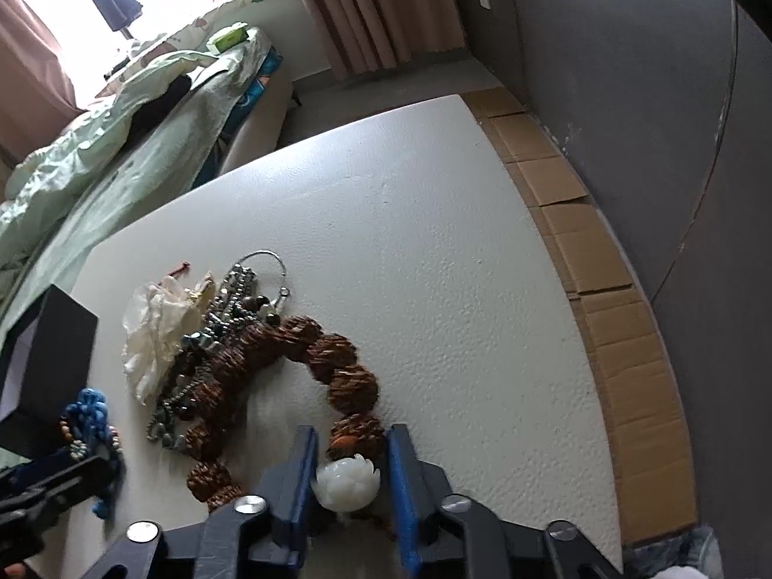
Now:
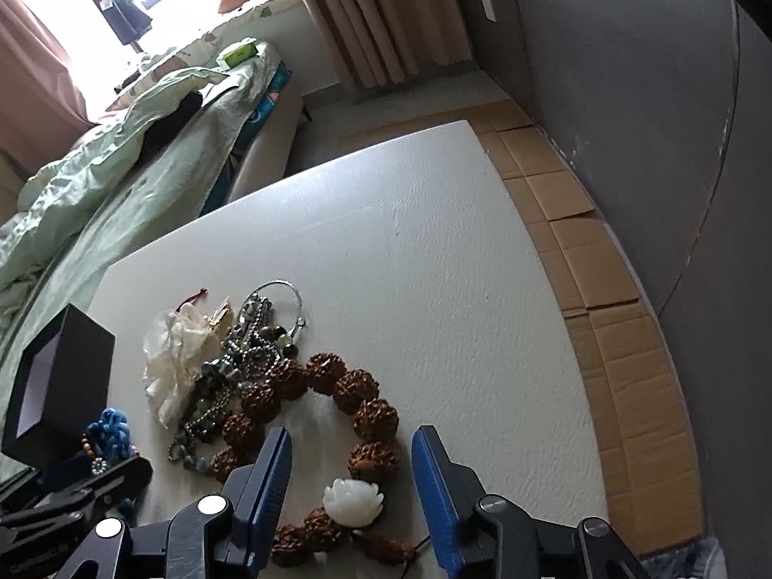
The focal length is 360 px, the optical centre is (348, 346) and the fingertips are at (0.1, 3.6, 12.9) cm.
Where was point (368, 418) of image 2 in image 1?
[343, 388]
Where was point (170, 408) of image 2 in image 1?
[148, 384]
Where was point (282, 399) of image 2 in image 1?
[255, 367]
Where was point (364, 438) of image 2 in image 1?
[341, 411]
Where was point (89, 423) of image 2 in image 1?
[68, 405]
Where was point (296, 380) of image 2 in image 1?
[266, 346]
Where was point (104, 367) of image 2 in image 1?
[86, 349]
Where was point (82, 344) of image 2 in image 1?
[64, 325]
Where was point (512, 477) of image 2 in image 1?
[508, 455]
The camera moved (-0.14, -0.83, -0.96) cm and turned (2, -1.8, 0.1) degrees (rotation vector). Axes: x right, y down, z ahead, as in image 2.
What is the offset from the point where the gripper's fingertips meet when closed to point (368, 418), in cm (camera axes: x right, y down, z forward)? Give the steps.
Same point in image 1: (343, 388)
Lens distortion: small
With the camera's turn undone = (343, 388) rotated by (-2, 1.8, -0.1) degrees = (354, 401)
Shift in y = 401 - 418 = -17 px
Pixels from centre = 401 - 346 = 55 px
Depth = (focal length * move down - pixels from centre * move ahead) / shift = (360 * (-0.83) - 55 * (-0.96)) / (-17) = (-298.8 - (-52.8)) / (-17) = -246 / (-17) = 14.5 cm
Right of the camera = (x - centre x) * depth / focal length = (368 - 348) * 14.5 / 360 = 0.8 cm
Down from the camera = (y - centre y) * depth / focal length = (418 - 346) * 14.5 / 360 = 2.9 cm
From the fingertips = (right, down, depth) - fingertips = (0.8, 2.9, 14.5) - (0.1, 3.6, 12.9) = (0.7, -0.7, 1.6) cm
Is that point where the fingertips would close? no
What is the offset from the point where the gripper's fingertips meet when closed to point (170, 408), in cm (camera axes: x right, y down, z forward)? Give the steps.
Same point in image 1: (148, 384)
Lens distortion: too large to triangulate
Depth: about 18.1 cm
Right of the camera: about -9.9 cm
Down from the camera: about 3.4 cm
From the fingertips = (right, down, depth) - fingertips = (-9.9, 3.4, 18.1) - (0.1, 3.6, 12.9) = (-10.0, -0.2, 5.2) cm
Is that point where the fingertips would close? no
